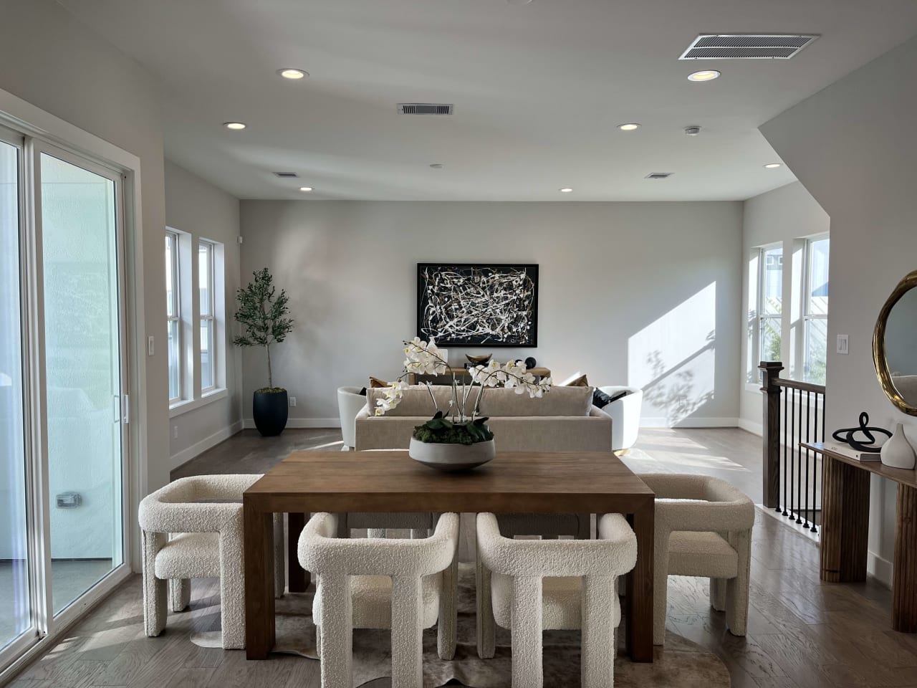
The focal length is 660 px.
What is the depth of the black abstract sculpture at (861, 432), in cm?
315.0
